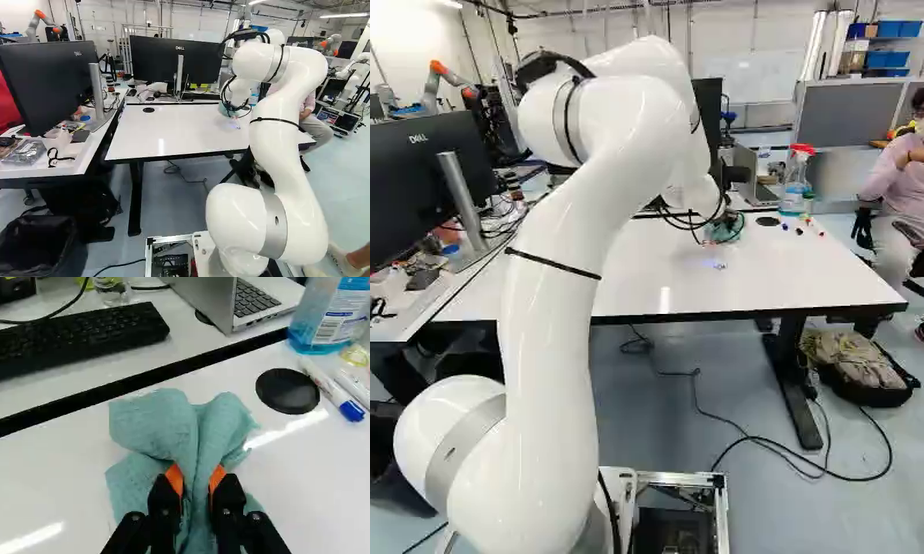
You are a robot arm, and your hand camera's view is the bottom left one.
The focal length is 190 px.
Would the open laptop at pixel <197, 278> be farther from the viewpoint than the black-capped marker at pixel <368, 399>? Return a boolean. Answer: true
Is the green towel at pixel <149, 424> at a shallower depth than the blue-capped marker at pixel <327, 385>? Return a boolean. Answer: true
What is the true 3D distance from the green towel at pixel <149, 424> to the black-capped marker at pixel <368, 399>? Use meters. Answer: 0.283 meters
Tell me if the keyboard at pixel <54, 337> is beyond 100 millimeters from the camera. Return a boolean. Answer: true
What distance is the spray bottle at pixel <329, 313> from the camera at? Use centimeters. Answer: 26.2 centimeters
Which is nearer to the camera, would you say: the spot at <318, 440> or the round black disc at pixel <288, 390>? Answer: the spot at <318, 440>
